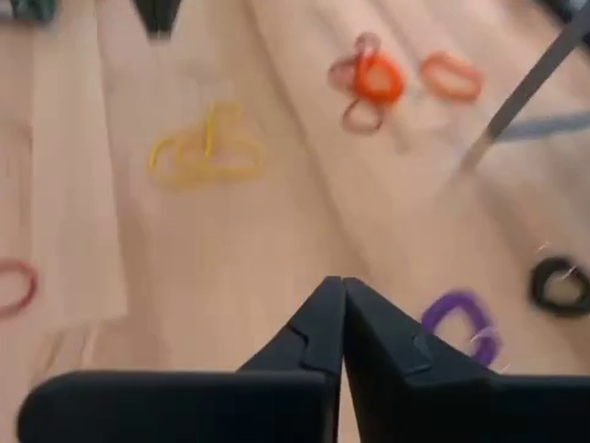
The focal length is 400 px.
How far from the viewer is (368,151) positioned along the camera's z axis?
309 millimetres

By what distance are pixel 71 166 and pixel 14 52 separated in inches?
4.95

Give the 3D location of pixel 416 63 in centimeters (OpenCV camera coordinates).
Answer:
(11.9, -15.5, 38.5)

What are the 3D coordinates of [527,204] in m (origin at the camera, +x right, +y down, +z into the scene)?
(0.184, -0.013, 0.306)

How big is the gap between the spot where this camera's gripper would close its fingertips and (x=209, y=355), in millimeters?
129

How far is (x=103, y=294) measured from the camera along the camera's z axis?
220 millimetres

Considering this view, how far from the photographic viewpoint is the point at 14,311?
208mm

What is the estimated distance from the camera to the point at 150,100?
0.303 m

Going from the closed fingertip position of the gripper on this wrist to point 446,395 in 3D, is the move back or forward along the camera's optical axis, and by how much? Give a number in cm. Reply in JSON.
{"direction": "back", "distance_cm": 6.5}

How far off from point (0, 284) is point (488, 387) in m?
0.250

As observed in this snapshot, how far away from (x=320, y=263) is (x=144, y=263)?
104 mm

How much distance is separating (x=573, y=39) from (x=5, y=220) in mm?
377

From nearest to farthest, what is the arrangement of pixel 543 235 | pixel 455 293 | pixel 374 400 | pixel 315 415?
1. pixel 315 415
2. pixel 374 400
3. pixel 455 293
4. pixel 543 235

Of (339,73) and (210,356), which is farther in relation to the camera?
(339,73)

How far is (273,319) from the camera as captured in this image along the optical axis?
22.6cm

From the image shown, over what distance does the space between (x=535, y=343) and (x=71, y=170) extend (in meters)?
0.315

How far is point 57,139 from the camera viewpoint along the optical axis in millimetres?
271

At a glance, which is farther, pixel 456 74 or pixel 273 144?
pixel 456 74

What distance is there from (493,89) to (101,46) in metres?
0.357

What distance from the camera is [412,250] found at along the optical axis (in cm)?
26.6

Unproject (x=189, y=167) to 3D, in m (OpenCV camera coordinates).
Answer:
(-0.071, -0.037, 0.275)

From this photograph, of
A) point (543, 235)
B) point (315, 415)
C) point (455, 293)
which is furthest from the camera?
point (543, 235)

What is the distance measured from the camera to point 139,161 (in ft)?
0.889

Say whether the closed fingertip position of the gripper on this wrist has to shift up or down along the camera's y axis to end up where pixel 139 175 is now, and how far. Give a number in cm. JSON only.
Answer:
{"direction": "up", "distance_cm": 5.0}

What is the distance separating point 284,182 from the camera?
28.0 cm

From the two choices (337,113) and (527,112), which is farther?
(527,112)

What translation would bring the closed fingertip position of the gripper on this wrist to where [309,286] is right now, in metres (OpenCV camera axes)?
(-0.006, 0.020, 0.132)
